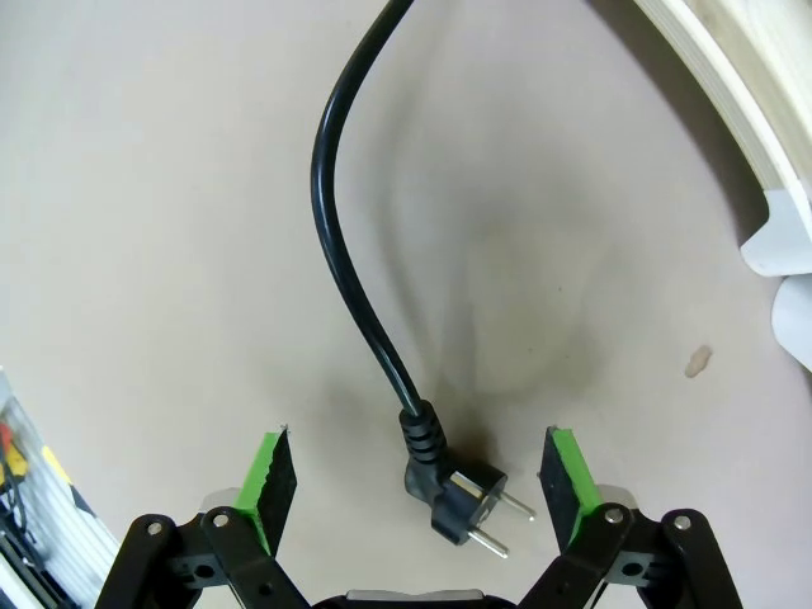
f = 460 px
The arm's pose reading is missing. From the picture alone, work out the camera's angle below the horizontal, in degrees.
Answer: 76
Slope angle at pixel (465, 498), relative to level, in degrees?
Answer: 17
